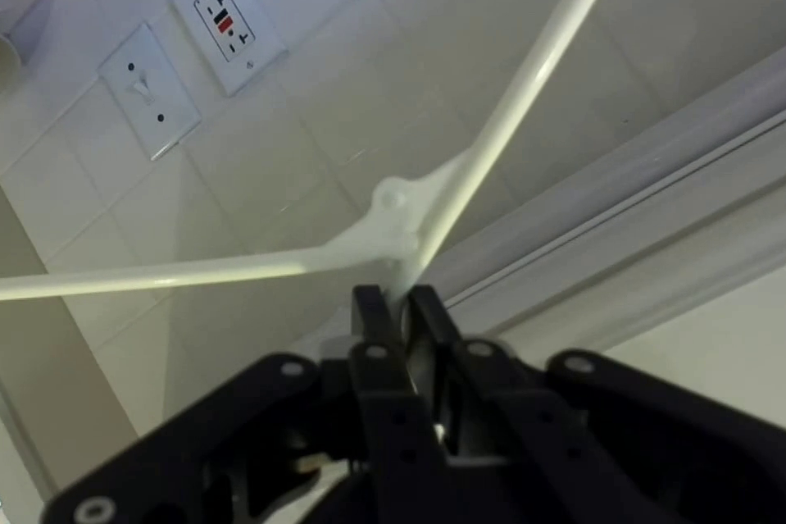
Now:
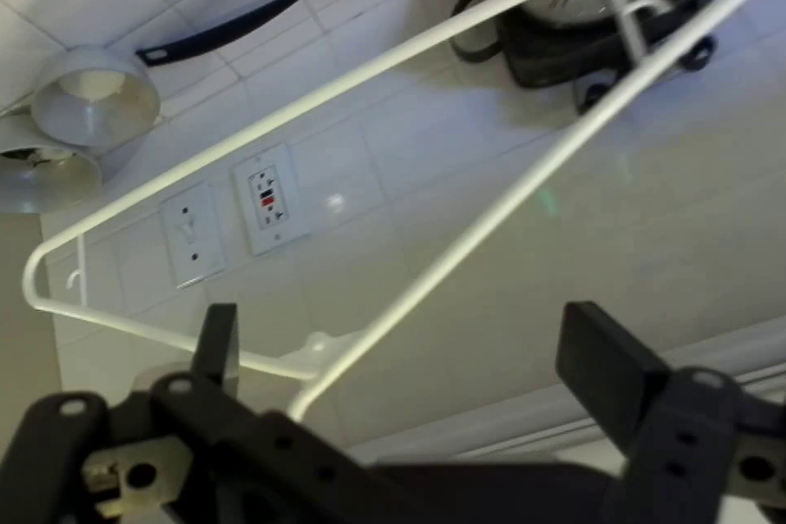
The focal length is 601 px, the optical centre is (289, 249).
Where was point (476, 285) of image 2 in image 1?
[502, 50]
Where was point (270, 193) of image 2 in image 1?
[225, 15]
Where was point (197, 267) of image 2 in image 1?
[168, 129]
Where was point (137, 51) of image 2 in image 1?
out of view
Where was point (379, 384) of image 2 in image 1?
hidden
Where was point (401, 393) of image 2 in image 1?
hidden
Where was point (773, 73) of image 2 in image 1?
out of view
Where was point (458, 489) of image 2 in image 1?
on the gripper
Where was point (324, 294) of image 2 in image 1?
[323, 116]
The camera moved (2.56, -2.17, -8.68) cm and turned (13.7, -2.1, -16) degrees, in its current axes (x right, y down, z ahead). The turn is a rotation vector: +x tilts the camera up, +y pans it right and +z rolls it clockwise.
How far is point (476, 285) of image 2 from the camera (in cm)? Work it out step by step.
In image 1: (502, 50)
Lens distortion: small
With the camera's turn undone = (502, 50) rotated by (-13.7, 2.1, 16) degrees = (545, 264)
Shift in x = 545 - 476 = 69 px
Pixels from centre = 545 - 289 = 256 px
Depth = (focal length * move right - pixels from centre * move ahead) / shift = (601 * 2.56 - 256 * (-8.68)) / 69 = (1538.56 - (-2222.08)) / 69 = 3760.64 / 69 = 54.5 cm
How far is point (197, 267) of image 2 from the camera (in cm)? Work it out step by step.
In image 1: (168, 129)
Lens distortion: small
With the camera's turn undone = (168, 129) rotated by (-13.7, 2.1, 16) degrees = (210, 248)
Shift in y = 248 - 267 = -19 px
Pixels from centre = 248 - 249 = -1 px
Depth = (focal length * move down - pixels from centre * move ahead) / shift = (601 * (-2.17) - (-1) * (-8.68)) / (-19) = (-1304.17 - 8.68) / (-19) = -1312.85 / (-19) = 69.1 cm
